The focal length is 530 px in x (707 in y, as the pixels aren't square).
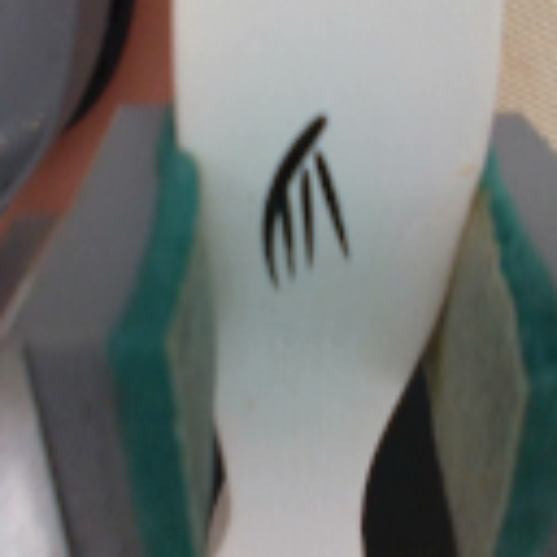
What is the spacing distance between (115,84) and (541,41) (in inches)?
5.87

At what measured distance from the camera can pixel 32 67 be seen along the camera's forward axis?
16.8 centimetres

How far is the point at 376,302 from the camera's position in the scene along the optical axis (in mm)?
70

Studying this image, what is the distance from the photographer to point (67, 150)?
186 mm

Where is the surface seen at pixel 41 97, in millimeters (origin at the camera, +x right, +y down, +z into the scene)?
(-75, -44, 169)

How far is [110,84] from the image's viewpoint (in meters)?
0.18

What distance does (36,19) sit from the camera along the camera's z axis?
6.50 inches

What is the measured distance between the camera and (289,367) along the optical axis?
7.2 centimetres

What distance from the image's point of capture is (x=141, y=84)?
7.18 inches

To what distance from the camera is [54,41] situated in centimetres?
16.6

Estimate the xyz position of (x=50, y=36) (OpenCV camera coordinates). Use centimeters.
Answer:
(-7.1, -5.7, 16.6)

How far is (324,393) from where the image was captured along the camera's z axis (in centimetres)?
7.4

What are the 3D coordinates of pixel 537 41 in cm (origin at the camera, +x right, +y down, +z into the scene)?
(9.2, -6.4, 18.9)
